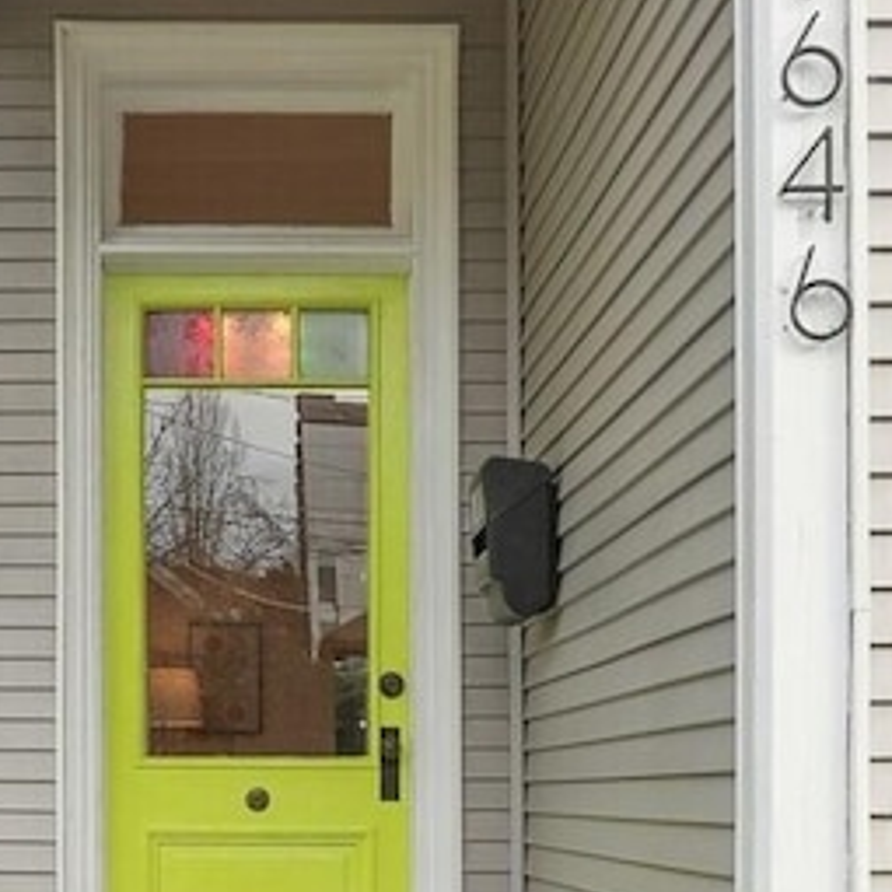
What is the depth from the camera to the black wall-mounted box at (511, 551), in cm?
447.3
